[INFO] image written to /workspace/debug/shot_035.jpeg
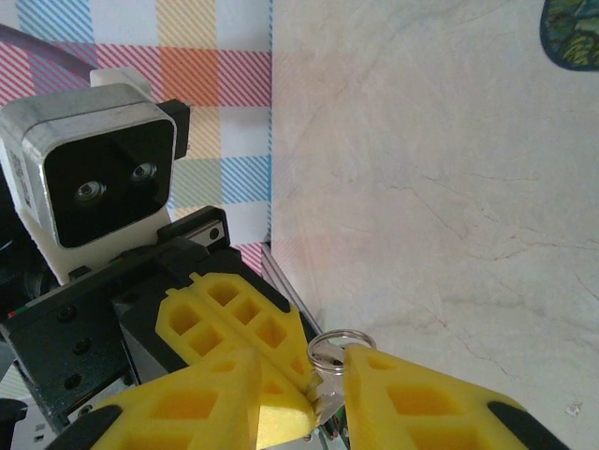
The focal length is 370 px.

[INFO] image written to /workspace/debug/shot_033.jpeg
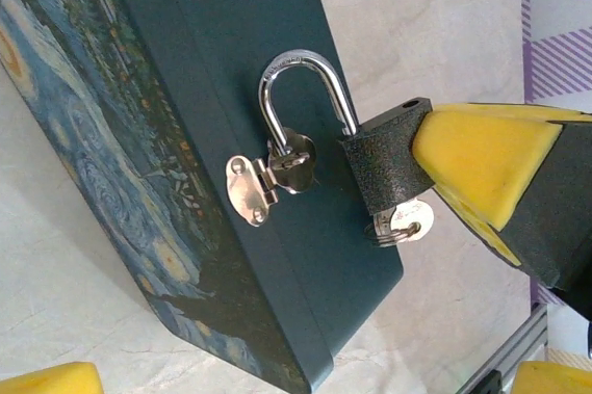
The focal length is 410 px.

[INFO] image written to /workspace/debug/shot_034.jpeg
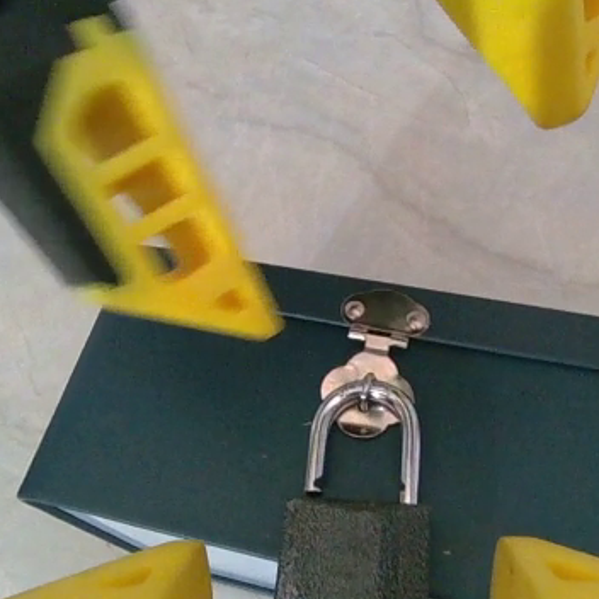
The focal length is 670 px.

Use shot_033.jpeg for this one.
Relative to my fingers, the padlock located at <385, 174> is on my right.
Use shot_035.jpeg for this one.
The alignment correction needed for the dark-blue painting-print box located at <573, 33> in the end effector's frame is 2.7 inches to the right and 3.0 inches up.
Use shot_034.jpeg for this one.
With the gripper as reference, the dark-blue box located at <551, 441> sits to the right.
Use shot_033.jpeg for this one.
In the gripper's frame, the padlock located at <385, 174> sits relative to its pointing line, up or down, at 1.2 inches up.
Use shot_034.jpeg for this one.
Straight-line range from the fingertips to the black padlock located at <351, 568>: 1.8 inches.
